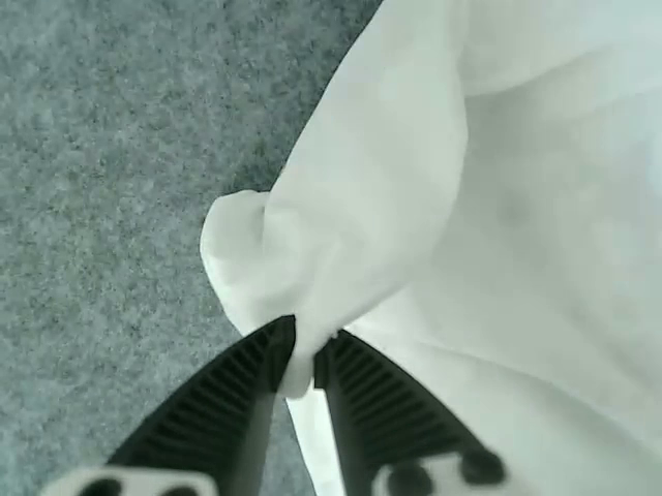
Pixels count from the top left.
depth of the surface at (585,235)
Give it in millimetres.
The camera is 151 mm from the surface at (585,235).
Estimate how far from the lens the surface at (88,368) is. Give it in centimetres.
The depth is 19.2 cm.
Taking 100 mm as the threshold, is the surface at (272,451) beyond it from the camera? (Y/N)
Y
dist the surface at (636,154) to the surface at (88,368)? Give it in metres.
The distance is about 0.214 m.
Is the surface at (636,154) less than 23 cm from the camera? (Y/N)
Y
